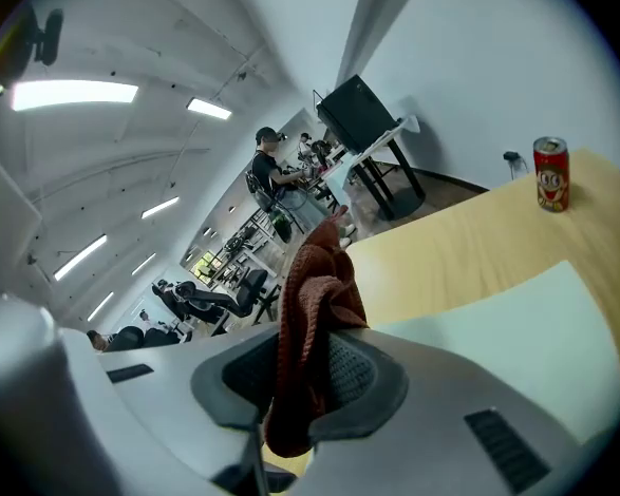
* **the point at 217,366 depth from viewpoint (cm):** 5
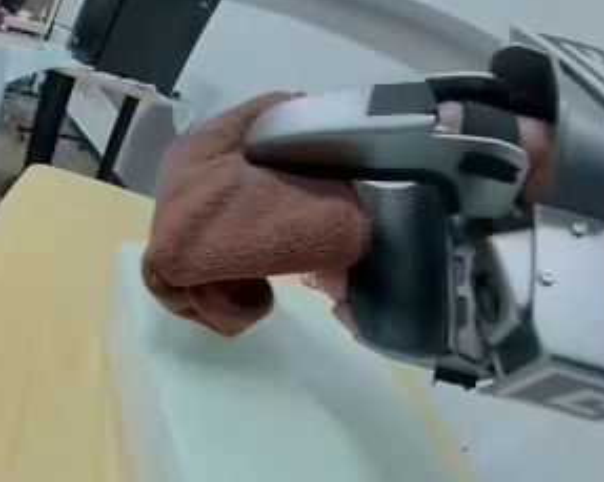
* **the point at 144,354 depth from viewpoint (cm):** 13
